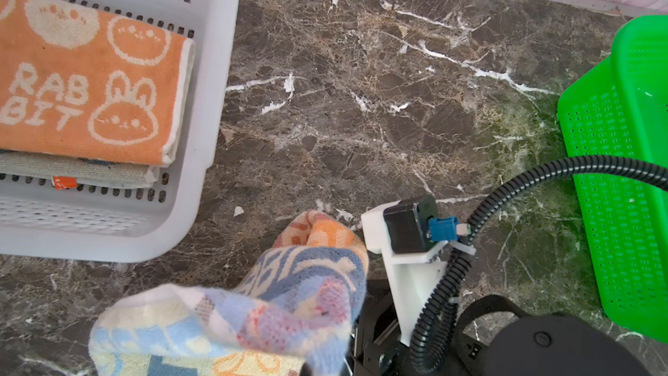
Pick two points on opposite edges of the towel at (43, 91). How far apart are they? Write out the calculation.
True span ≈ 12.1 cm
Edges: (32, 152), (60, 0)
Span in pixels = √((60 - 32)² + (152 - 0)²) = 155 px
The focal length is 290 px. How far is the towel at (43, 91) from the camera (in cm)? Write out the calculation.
Depth = focal length × true span / span in pixels = 290 × 12.1 / 155 = 22.6 cm
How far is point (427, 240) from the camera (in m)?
0.183
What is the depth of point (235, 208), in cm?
29.1
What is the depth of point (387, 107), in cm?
34.4
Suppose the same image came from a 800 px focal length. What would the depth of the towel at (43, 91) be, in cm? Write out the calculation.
Depth = focal length × true span / span in pixels = 800 × 12.1 / 155 = 62.5 cm
